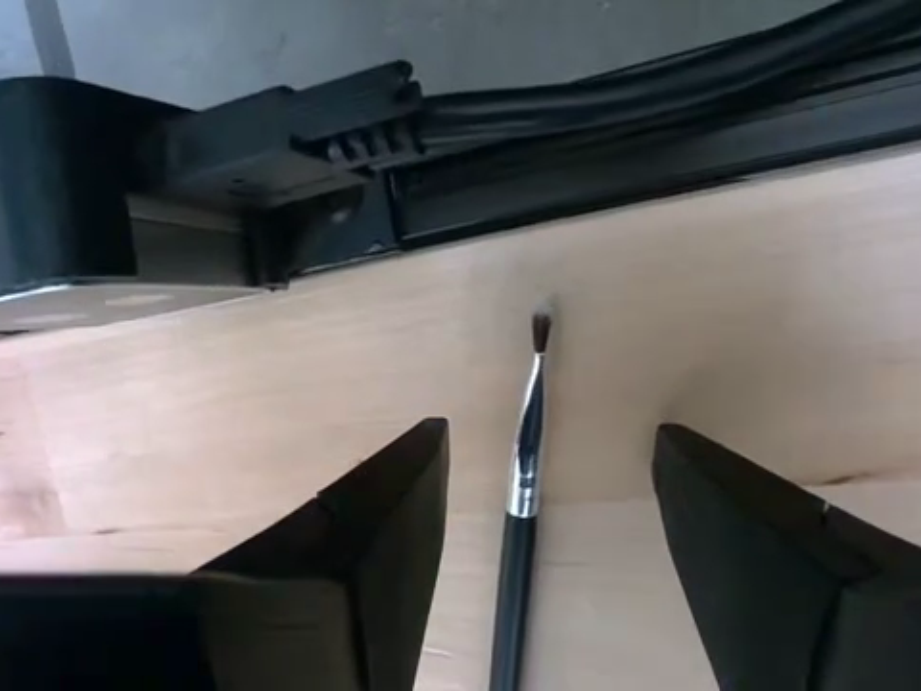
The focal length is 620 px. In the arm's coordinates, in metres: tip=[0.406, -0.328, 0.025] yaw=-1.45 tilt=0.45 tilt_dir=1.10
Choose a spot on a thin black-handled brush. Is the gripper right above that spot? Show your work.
Thin black-handled brush: pixel (528, 448)
Where the gripper would land: (572, 453)
Gap right in the image: about -0.008 m
Gap up in the image: about 0.000 m
Image right, in the arm's axes = (cos(yaw), sin(yaw)) = (cos(-1.45), sin(-1.45)) = (0.121, -0.993)
Image up, in the arm's axes = (-sin(yaw), cos(yaw)) = (0.993, 0.121)
Move = gap right * image right + gap up * image up = -0.008 * (0.121, -0.993) + 0.000 * (0.993, 0.121) = (-0.001, 0.008) m
New position = tip + move = (0.406, -0.328) + (-0.001, 0.008) = (0.405, -0.320) m
Distance to move = sqrt((-0.001)^2 + 0.008^2) = 0.008 m
Lined up (within 0.02 m)? 0.008 < 0.02, so yes
